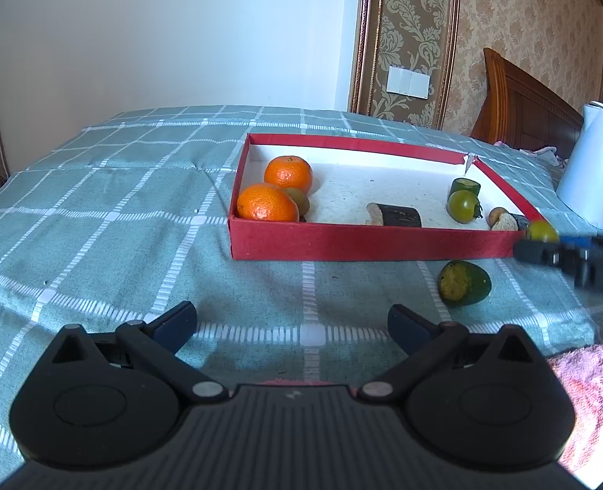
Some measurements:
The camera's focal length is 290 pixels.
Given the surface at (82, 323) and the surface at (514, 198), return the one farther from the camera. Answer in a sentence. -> Comparing the surface at (514, 198) and the surface at (82, 323), the more distant object is the surface at (514, 198).
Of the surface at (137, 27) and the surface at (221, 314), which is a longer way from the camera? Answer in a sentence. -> Of the pair the surface at (137, 27) and the surface at (221, 314), the one farther out is the surface at (137, 27).
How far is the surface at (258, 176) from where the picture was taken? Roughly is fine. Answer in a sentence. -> The distance between the lens and the surface at (258, 176) is 29 centimetres.
